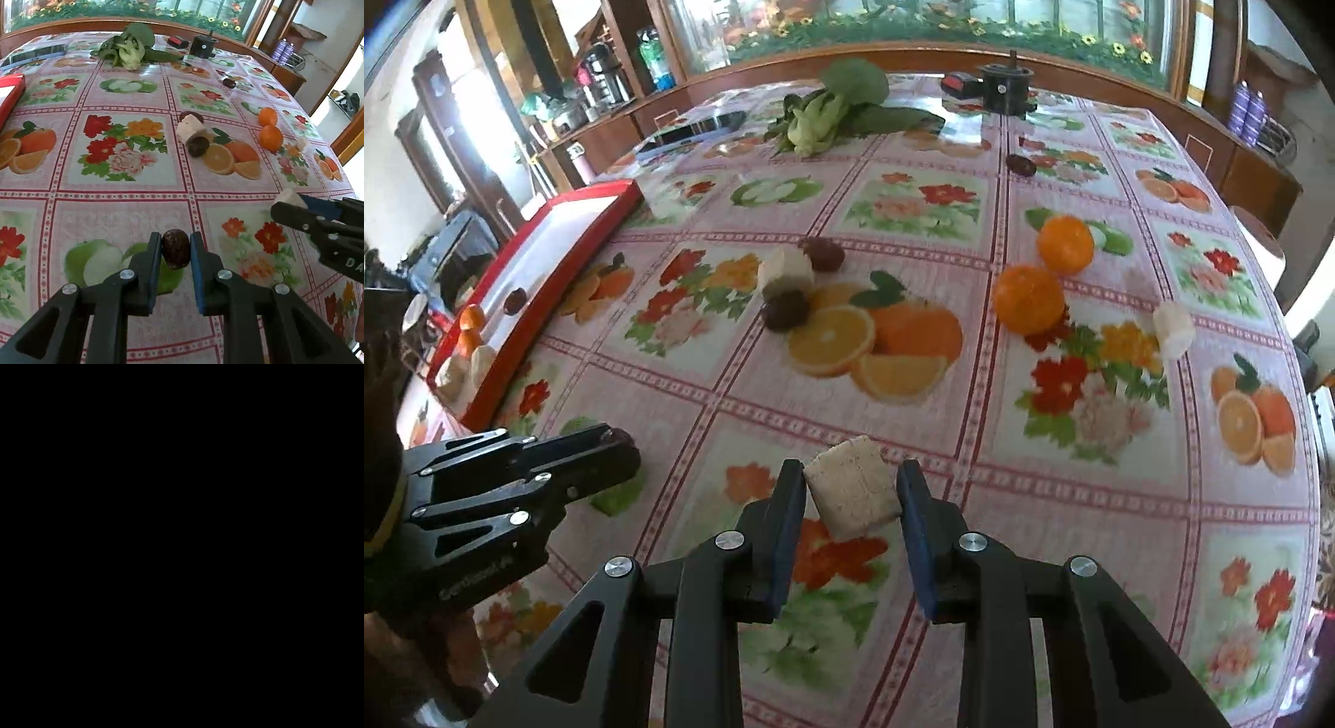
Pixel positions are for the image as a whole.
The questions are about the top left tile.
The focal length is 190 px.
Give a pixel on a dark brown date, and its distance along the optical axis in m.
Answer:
(176, 252), 0.106 m

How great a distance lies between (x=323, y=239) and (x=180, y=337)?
0.12 meters

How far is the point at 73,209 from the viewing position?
0.13 meters

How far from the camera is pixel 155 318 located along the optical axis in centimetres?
10.3

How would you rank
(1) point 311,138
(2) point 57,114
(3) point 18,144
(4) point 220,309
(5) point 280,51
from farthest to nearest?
(5) point 280,51
(1) point 311,138
(2) point 57,114
(3) point 18,144
(4) point 220,309

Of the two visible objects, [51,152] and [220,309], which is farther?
[51,152]

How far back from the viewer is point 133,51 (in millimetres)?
262

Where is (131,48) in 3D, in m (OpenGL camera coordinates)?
(-0.088, 0.241, -0.269)

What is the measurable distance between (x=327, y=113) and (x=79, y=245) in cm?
152.0

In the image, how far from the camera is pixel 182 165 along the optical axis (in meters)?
0.19

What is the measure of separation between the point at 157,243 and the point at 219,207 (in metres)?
0.09

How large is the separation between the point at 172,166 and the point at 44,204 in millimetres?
122

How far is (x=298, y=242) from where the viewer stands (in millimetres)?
175

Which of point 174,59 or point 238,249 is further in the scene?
point 174,59

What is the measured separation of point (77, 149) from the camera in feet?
0.53

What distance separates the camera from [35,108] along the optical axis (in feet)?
0.59

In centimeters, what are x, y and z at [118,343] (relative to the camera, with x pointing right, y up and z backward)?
(-1.8, -4.7, -3.8)

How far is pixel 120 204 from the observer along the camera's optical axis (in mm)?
145
